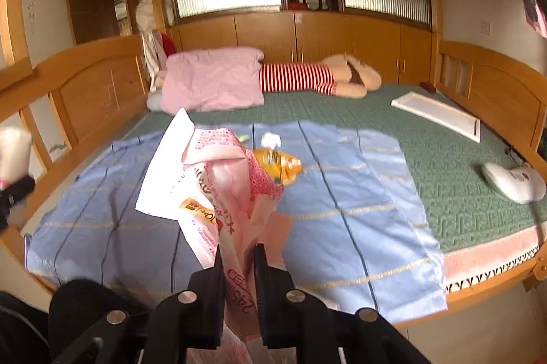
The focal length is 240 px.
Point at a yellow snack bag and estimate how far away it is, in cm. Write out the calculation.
Pixel: (282, 167)
Edge pixels: (254, 151), (296, 175)
Apparent span = sqrt((296 - 254)^2 + (175 - 151)^2) = 48 px
True span: about 11.2 cm
Distance = focal length * true span / apparent span = 240 * 11.2 / 48 = 56.0 cm
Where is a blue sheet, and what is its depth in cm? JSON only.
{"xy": [361, 245], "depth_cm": 38.5}
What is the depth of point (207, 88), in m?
1.026
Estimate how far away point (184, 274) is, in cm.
38.6
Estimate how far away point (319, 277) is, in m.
0.352
